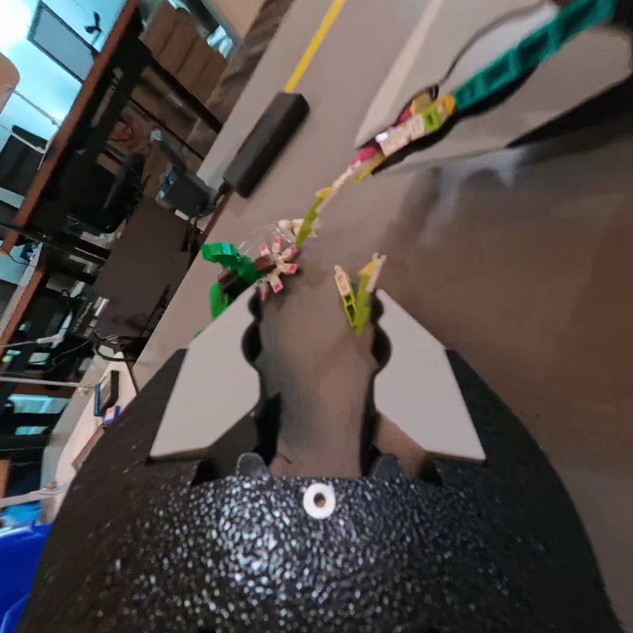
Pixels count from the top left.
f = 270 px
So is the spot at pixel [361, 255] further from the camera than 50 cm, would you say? no
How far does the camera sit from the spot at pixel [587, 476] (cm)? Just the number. 10.0
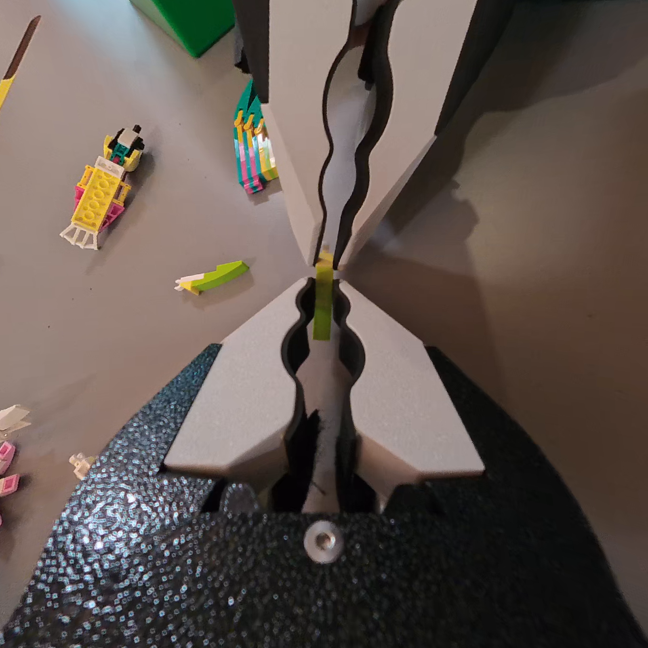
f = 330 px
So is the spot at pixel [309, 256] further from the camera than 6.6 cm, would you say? yes
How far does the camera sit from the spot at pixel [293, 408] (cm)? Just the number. 7.6
